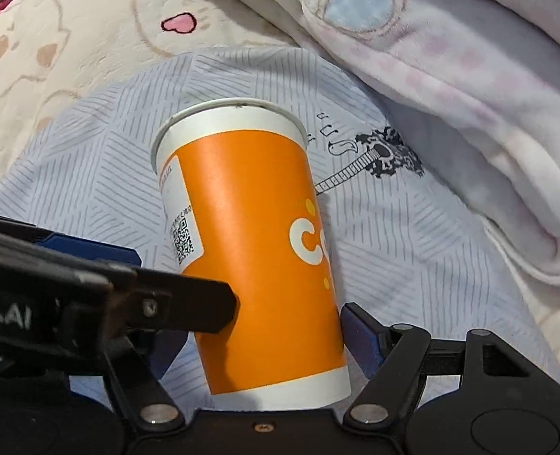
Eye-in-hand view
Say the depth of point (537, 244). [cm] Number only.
21.2
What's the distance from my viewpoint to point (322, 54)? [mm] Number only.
274
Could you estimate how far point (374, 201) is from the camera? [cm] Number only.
23.4
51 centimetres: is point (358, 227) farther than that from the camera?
no
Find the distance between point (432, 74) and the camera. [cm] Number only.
20.3
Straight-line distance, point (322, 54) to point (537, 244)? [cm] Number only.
22.9
